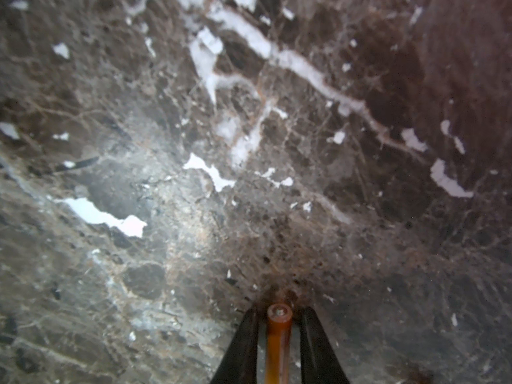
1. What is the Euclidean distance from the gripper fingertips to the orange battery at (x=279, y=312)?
about 4 mm
